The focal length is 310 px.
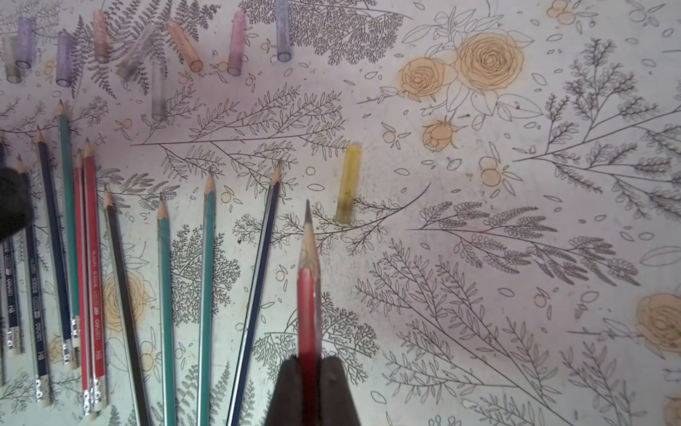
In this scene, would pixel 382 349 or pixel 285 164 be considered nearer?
pixel 382 349

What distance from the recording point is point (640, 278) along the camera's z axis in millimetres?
184

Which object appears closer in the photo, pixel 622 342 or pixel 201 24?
pixel 622 342

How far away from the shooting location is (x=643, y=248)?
18.6 centimetres

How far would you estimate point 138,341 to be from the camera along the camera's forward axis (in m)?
0.203

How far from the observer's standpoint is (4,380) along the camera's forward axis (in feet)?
0.684

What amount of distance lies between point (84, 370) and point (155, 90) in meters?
0.192

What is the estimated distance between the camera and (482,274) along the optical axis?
0.191m

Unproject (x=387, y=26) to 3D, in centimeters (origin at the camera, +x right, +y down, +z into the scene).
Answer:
(3.2, -12.4, 22.4)

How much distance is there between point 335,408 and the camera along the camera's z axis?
0.075 meters

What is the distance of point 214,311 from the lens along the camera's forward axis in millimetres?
201

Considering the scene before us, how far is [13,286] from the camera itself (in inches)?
8.53

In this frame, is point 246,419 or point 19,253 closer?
point 246,419

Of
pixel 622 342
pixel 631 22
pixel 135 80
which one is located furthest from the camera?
pixel 135 80

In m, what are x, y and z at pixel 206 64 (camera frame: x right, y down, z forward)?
(-0.107, -0.109, 0.235)

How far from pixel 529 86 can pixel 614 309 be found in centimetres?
12.6

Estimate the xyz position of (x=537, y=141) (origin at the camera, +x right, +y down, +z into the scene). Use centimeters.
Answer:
(11.7, -4.1, 20.1)

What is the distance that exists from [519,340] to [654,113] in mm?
144

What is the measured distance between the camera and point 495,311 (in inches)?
7.37

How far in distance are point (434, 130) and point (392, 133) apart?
1.02 inches

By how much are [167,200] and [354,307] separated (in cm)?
14.9

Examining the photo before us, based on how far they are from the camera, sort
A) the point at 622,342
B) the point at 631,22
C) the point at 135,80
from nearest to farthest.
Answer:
the point at 622,342 → the point at 631,22 → the point at 135,80

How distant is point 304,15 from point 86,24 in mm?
203
